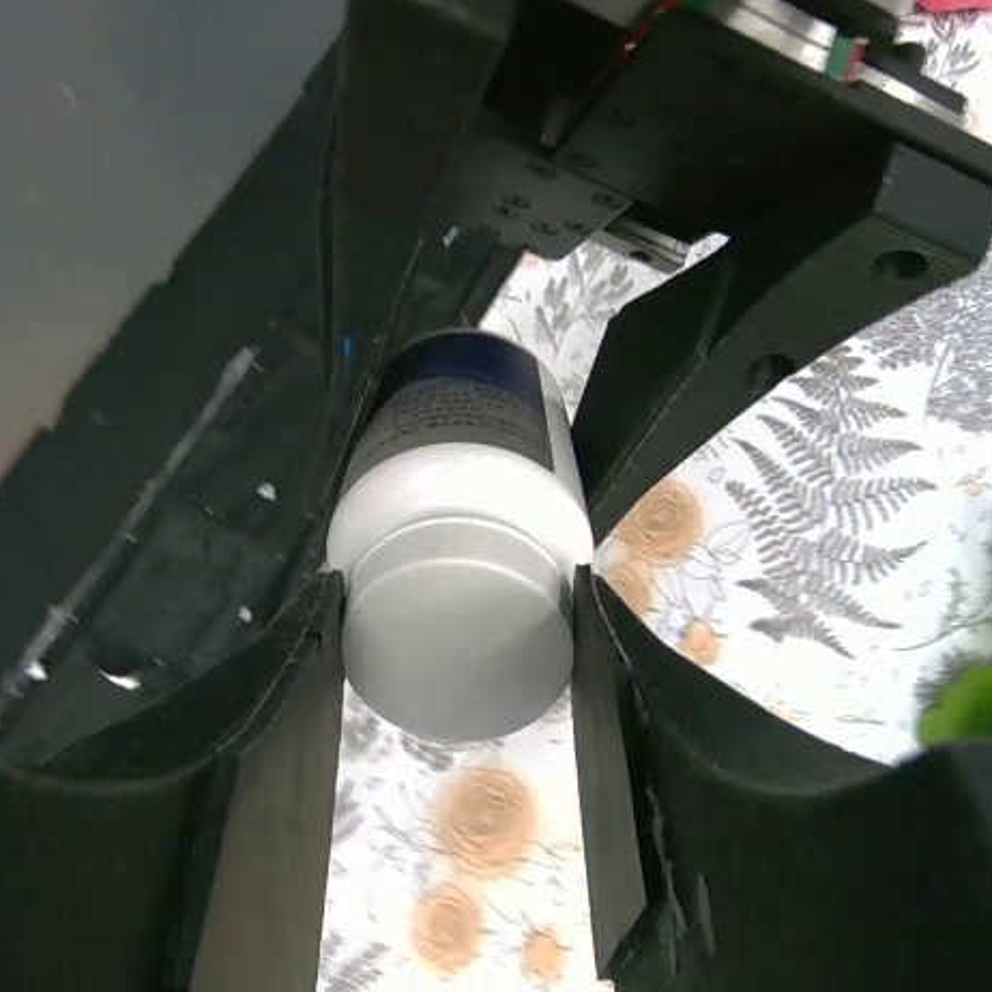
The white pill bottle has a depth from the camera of 13.6 cm.
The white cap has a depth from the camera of 13.9 cm.
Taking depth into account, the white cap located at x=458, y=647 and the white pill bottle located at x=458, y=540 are 1.8 cm apart.
